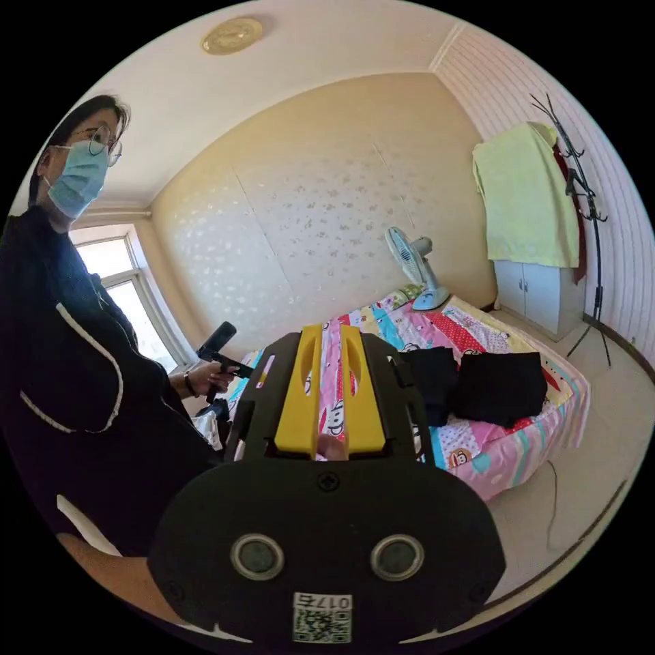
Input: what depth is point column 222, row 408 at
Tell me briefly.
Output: 3.5 ft from the camera.
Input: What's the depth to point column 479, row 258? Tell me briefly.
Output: Depth: 4.6 ft.
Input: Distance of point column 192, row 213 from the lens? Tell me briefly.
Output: 4.3 ft or so.
